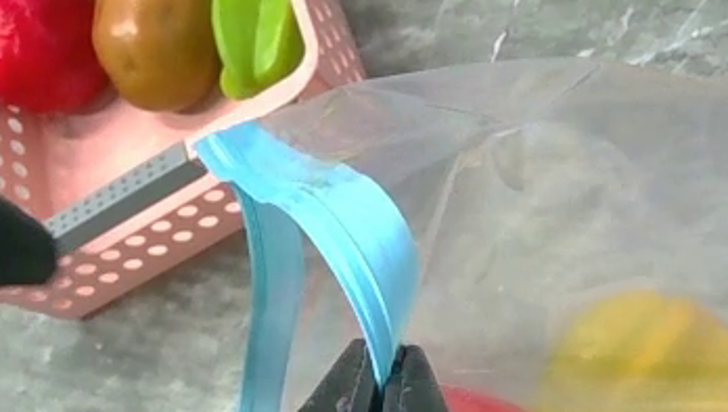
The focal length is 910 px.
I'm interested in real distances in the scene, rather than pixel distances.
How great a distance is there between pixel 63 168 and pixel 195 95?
0.322 ft

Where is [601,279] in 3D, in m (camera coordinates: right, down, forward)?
(0.091, 0.028, 0.342)

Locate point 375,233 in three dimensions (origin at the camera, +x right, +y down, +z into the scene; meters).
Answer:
(0.002, 0.004, 0.135)

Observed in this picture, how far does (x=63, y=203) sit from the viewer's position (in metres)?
0.498

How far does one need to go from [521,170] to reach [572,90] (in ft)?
0.135

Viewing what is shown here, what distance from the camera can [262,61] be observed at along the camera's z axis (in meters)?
0.416

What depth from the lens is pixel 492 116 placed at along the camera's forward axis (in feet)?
1.267

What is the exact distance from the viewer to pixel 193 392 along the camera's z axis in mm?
419

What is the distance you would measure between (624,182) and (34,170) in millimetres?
320

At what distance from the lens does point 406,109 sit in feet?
1.303

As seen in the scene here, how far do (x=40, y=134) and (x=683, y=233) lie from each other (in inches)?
14.10

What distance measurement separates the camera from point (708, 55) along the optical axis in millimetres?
358

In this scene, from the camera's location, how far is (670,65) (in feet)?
1.194

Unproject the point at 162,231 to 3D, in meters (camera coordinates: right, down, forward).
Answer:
(-0.091, 0.012, 0.417)

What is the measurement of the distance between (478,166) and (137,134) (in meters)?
0.204

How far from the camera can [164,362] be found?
43.3cm

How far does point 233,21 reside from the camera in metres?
0.426
